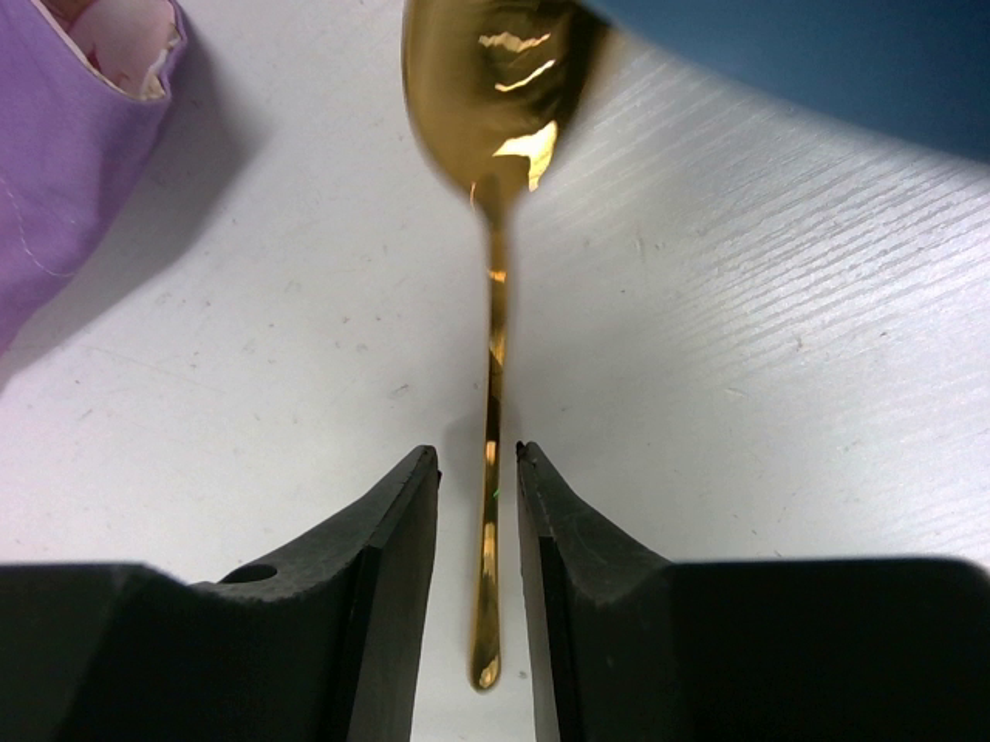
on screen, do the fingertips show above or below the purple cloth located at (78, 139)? Below.
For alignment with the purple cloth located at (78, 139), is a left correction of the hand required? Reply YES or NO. YES.
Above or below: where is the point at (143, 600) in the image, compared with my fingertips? Below.
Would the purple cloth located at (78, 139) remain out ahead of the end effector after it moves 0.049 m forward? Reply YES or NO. NO.
